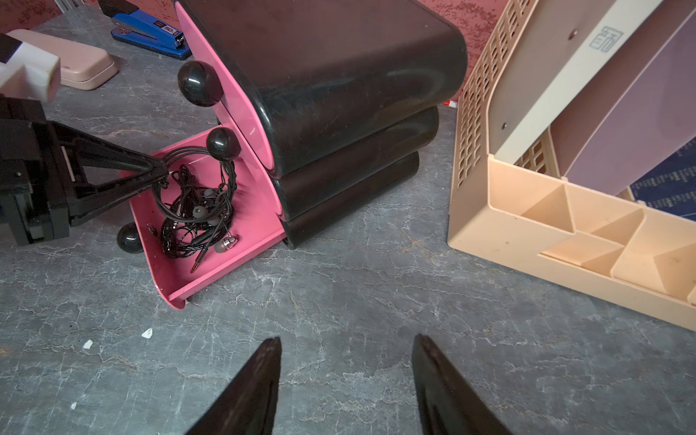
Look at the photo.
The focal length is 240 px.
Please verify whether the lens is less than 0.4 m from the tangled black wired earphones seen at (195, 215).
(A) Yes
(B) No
A
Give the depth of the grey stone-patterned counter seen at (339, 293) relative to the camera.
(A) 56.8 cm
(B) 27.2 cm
B
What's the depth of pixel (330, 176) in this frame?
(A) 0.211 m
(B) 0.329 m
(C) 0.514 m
A
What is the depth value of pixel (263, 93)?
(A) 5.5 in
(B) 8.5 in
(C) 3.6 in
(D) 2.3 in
A
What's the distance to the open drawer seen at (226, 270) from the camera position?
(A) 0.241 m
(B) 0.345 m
A
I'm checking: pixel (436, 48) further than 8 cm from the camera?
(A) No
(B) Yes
B
